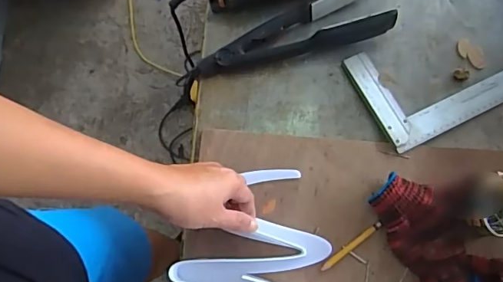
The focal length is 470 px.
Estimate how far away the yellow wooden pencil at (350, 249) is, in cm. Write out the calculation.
Edge pixels: (320, 270), (381, 224)
Actual span across the line of sight: about 9.4 cm
Apparent span = sqrt((381 - 320)^2 + (270 - 224)^2) = 76 px
Depth = focal length * actual span / apparent span = 470 * 9.4 / 76 = 58.1 cm
